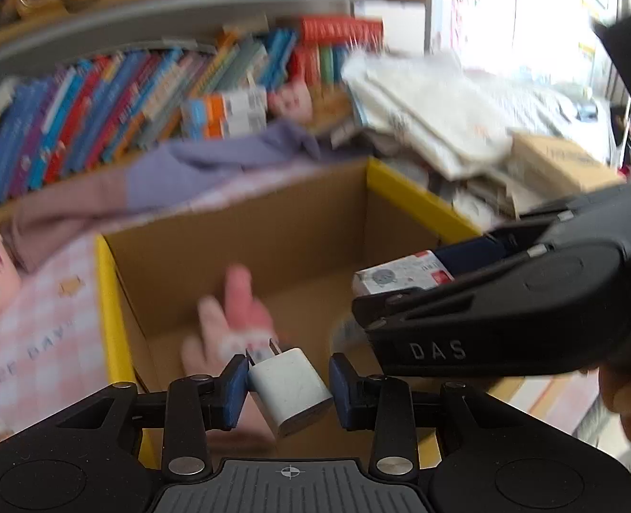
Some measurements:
- Distance, the open yellow cardboard box @ (108, 291) to the pink plush bunny @ (234, 310)? A rough figure will do. Use a full sentence.
- Between the open yellow cardboard box @ (108, 291) and the pink plush bunny @ (234, 310), the distance is 114 mm.
- What is the Euclidean distance between the bookshelf @ (148, 91) and pixel (249, 224)? A rough figure will do. Use a full sentence.
- A straight line from the bookshelf @ (148, 91) to pixel (249, 224) would be 414 mm long.
- Looking at this photo, what's the depth of the open yellow cardboard box @ (108, 291)? A rough figure will do. Use a full sentence.
- Looking through the camera, the open yellow cardboard box @ (108, 291) is about 178 mm away.
- Give me the range from the camera to pixel (249, 224). A rough figure will do. Tell me briefly.
- Pixel (249, 224) appears at a camera distance of 281 mm.
- Given the pink plush bunny @ (234, 310) and the brown box @ (562, 162), return the one farther from the camera. Use a full sentence.
- Ranking the pink plush bunny @ (234, 310) and the brown box @ (562, 162) by depth, the farther comes out as the brown box.
- So which is further, the bookshelf @ (148, 91) or the white USB charger plug @ (291, 390)? Use a full sentence.
- Of the bookshelf @ (148, 91) and the white USB charger plug @ (291, 390), the one sitting further away is the bookshelf.
